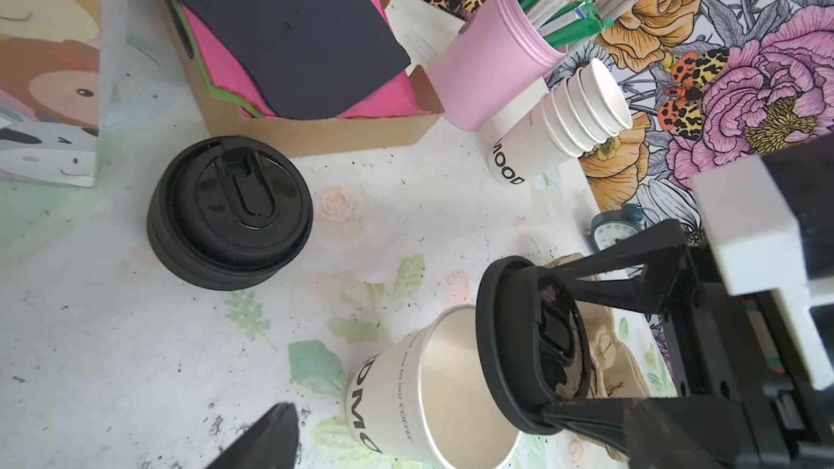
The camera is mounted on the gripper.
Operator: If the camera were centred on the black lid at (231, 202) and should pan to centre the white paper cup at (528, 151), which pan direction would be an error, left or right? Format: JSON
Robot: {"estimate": "left"}
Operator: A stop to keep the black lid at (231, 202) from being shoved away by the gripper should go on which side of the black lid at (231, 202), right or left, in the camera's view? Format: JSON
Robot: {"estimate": "left"}
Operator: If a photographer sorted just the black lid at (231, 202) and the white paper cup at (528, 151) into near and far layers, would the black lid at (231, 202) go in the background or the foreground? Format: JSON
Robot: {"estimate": "the foreground"}
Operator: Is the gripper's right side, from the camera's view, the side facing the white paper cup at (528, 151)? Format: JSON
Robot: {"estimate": "yes"}
